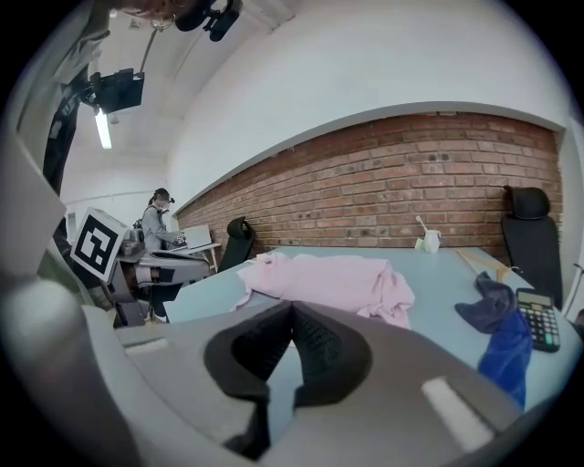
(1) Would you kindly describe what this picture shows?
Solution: A fisheye view past a gripper's dark fingers shows a table with crumpled fabric and a calculator on it, with office chairs, a brick wall and a person at another desk in the background.
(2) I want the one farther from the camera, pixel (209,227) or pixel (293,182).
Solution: pixel (209,227)
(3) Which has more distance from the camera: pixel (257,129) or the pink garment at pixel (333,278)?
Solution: pixel (257,129)
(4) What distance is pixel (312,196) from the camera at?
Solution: 83cm
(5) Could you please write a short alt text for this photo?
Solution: A wide-angle view from a gripper over a table with fabric items on it, in a room with a partly brick wall.
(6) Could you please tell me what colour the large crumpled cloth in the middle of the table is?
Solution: The large crumpled cloth is light pink.
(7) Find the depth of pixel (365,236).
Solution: 70cm
